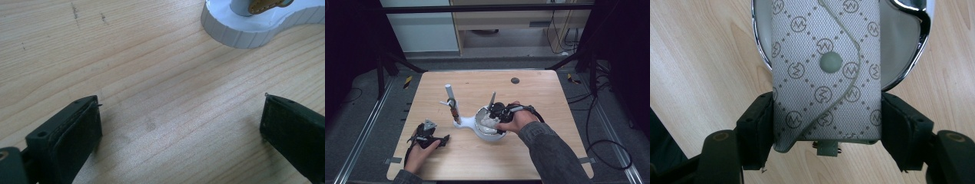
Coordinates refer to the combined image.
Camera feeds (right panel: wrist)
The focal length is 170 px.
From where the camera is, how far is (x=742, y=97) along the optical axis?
8.05 inches

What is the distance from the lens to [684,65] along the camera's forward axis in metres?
0.190

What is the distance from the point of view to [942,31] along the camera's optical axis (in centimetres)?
22.6

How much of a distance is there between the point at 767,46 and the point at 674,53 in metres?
0.131

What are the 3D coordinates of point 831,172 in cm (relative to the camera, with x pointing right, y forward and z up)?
(2.7, 23.4, -11.3)

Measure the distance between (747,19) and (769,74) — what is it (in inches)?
2.67

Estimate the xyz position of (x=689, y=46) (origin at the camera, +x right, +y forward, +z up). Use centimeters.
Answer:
(-14.0, 18.8, 5.2)

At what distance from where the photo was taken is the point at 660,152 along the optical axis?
10.18 inches

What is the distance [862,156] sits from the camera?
0.237m

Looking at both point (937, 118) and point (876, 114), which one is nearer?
point (876, 114)

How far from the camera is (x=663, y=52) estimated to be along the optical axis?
0.608 ft

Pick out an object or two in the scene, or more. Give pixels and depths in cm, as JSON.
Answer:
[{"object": "pale grey patterned pouch", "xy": [826, 69], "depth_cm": 7.3}, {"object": "round chrome-rimmed dish", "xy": [917, 34], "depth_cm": 10.7}]

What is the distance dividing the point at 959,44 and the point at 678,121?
1.255ft

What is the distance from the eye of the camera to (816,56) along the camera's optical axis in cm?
7.4

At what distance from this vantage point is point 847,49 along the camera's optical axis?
0.073m

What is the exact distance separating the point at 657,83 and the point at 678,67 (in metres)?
0.030

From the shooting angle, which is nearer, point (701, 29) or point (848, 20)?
point (848, 20)

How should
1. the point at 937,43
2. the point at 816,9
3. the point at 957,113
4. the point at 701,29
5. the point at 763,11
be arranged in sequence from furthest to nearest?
the point at 957,113, the point at 937,43, the point at 701,29, the point at 763,11, the point at 816,9
